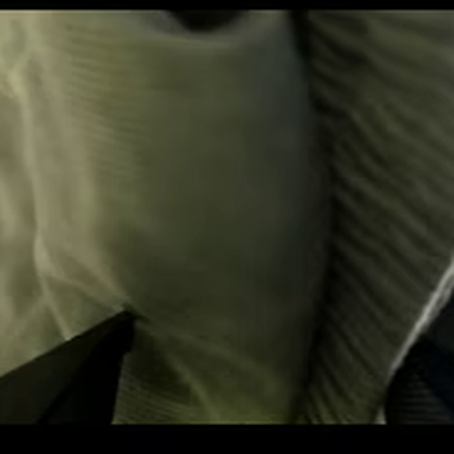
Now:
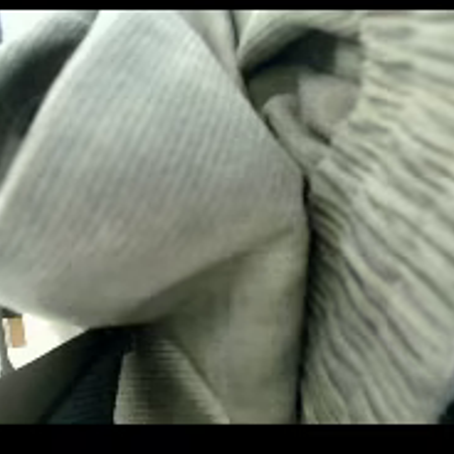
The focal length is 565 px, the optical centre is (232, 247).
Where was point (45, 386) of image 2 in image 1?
on the gripper
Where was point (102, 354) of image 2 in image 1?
on the gripper
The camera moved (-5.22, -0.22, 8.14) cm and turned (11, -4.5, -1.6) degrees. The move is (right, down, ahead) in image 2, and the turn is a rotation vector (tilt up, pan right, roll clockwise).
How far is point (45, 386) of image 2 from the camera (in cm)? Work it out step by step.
Match in image 1: it moves with the camera, so can't triangulate
Depth ≈ 12.8 cm
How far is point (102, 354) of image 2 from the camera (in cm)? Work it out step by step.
Match in image 1: it moves with the camera, so can't triangulate
Depth ≈ 15.4 cm
